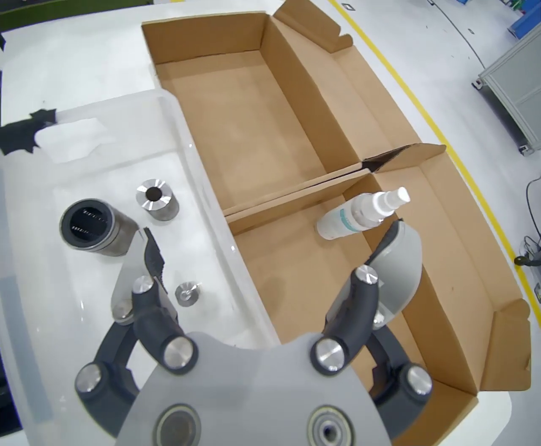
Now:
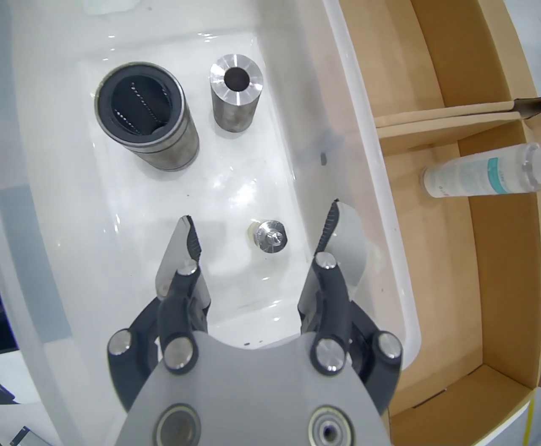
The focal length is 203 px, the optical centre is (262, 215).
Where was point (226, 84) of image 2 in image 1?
[148, 198]
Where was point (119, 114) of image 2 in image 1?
[75, 230]
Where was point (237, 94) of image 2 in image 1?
[155, 203]
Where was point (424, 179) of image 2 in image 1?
[317, 228]
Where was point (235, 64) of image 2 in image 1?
[152, 185]
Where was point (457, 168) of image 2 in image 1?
[328, 218]
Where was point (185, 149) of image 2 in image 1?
[123, 242]
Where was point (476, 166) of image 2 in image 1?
[335, 215]
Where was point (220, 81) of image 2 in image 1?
[143, 197]
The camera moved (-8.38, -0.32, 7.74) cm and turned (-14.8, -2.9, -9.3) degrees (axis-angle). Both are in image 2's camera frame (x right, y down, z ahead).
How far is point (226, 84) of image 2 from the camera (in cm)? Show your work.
Same point in image 1: (148, 198)
Lens distortion: small
Without the rotation = (148, 198) rotated by (14.8, 2.9, 9.3) degrees = (163, 126)
Parallax in x = 163 - 226 = -63 px
Pixels from centre = 163 - 262 = -99 px
Depth = (focal length * move right - pixels from centre * move ahead) / parallax = (203 * (-8.38) - (-99) * 7.74) / (-63) = (-1701.14 - (-766.26)) / (-63) = -934.88 / (-63) = 14.8 cm
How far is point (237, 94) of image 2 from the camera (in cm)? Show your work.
Same point in image 1: (155, 203)
Lens distortion: small
Without the rotation = (155, 203) rotated by (14.8, 2.9, 9.3) degrees = (170, 132)
Parallax in x = 170 - 237 = -67 px
Pixels from centre = 170 - 262 = -92 px
Depth = (focal length * move right - pixels from centre * move ahead) / parallax = (203 * (-8.38) - (-92) * 7.74) / (-67) = (-1701.14 - (-712.08)) / (-67) = -989.06 / (-67) = 14.8 cm
